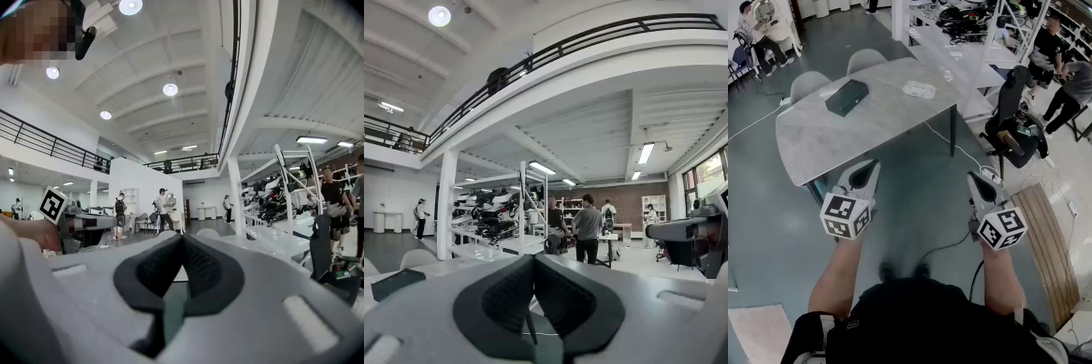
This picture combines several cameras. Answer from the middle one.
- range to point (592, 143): 3.29 metres
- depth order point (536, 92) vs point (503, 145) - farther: point (503, 145)
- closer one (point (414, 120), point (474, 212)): point (474, 212)
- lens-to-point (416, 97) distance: 4.62 metres
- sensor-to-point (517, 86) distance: 1.69 metres
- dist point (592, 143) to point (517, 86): 2.23 metres
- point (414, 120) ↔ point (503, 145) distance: 6.98 metres
